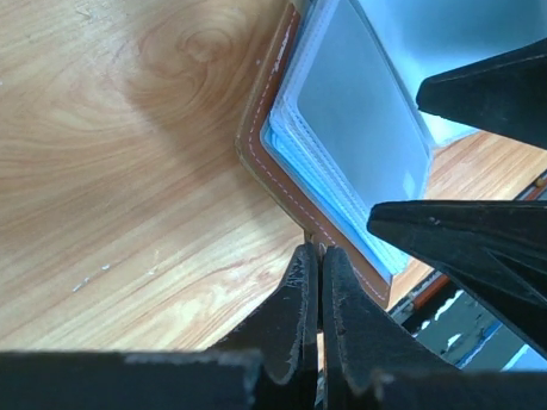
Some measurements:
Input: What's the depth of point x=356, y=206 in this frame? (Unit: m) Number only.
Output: 0.169
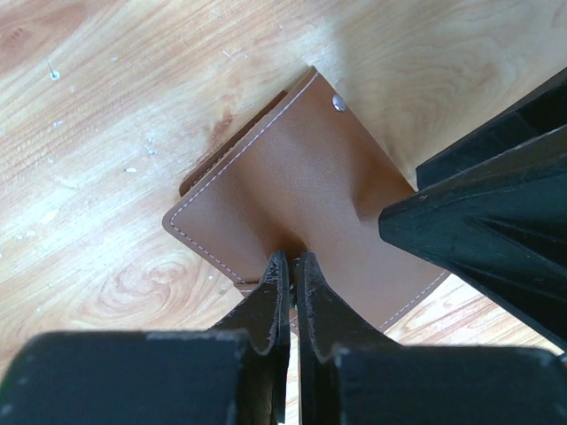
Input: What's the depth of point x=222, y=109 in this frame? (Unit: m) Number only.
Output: 0.146
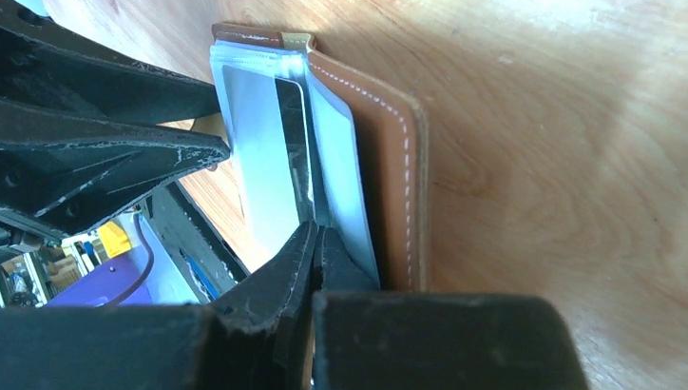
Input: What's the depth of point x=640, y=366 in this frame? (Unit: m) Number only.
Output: 0.092
